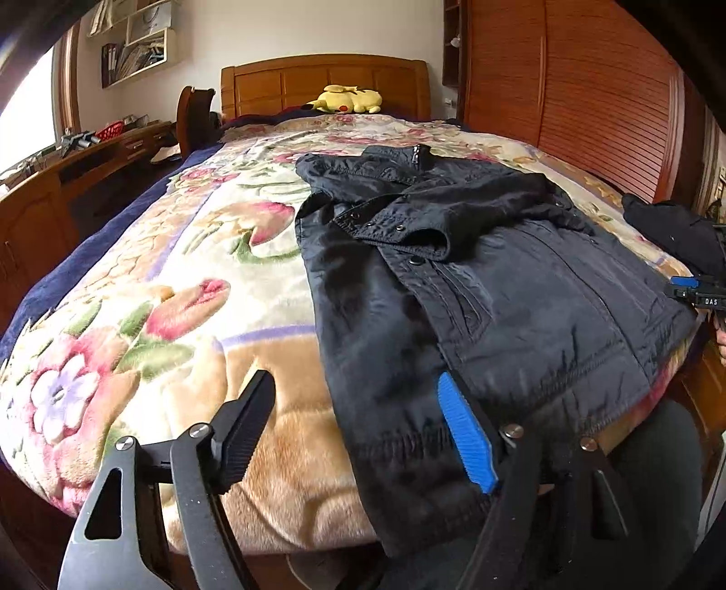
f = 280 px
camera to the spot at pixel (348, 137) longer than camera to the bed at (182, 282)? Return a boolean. True
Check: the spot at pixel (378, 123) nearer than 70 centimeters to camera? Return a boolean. False
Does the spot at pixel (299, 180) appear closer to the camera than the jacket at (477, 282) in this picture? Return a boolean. False
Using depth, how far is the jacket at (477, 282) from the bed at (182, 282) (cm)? Best guess: 27.3 centimeters.
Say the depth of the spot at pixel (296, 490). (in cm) Approximately 10.7 centimeters.
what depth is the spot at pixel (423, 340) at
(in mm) I'd estimate 153 millimeters.
